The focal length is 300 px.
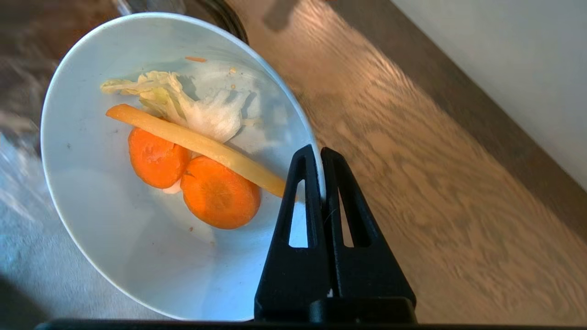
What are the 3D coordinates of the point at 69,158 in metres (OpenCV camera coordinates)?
(-0.099, -0.004, 0.128)

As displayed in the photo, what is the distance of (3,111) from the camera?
27.9cm

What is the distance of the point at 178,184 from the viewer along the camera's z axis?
15.8 cm

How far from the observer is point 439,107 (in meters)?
0.541

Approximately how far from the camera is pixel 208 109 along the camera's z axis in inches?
5.47

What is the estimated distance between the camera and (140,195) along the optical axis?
0.160 metres

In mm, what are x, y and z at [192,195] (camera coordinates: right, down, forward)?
(-54, 15, 154)

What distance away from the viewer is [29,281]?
0.781 m

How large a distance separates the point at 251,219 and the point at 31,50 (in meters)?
0.328

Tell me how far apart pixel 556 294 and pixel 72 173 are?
921mm

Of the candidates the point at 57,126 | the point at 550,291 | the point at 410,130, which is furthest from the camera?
the point at 550,291

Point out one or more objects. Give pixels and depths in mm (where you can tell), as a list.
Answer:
- scraps [192, 158]
- dish [114, 238]: 143 mm

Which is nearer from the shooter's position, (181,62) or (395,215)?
(181,62)

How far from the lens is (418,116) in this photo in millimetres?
550

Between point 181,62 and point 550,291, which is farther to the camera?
point 550,291

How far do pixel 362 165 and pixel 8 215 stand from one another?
2.777ft

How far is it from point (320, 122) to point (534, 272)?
584 mm

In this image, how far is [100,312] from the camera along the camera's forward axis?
788mm
